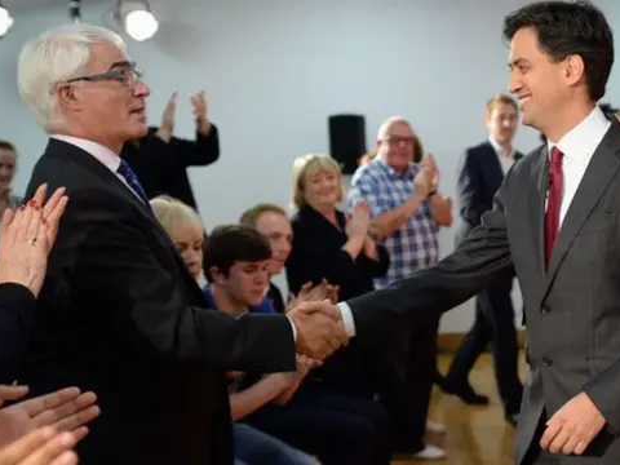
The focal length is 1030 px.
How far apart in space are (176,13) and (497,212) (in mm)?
4489

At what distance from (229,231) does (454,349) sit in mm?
3699

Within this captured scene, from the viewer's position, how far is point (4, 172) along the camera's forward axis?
15.1 feet

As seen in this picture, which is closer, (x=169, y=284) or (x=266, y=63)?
(x=169, y=284)

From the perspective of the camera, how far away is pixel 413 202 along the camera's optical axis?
4486mm

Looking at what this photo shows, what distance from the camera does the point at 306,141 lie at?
634 centimetres

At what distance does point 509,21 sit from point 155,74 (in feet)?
14.8

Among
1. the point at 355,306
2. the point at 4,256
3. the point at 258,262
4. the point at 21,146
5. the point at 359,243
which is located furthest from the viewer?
the point at 21,146

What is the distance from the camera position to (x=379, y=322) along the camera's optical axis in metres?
2.25

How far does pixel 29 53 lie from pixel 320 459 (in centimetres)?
173

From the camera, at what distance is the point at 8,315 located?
166cm

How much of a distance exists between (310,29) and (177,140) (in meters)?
2.09

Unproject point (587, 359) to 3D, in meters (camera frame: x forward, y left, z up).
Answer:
(1.79, -0.48, -0.22)

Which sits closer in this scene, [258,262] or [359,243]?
[258,262]

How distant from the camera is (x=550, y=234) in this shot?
1863 mm

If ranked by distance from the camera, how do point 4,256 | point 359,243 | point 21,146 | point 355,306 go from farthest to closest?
1. point 21,146
2. point 359,243
3. point 355,306
4. point 4,256

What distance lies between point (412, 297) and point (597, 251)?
1.75 ft

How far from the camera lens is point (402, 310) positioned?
2224mm

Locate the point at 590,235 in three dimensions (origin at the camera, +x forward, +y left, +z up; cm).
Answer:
(177, -49, -1)

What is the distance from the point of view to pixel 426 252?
15.2 ft

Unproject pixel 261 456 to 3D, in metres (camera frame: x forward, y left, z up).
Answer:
(2.91, 0.14, -0.63)

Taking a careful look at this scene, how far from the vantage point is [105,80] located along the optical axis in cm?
194
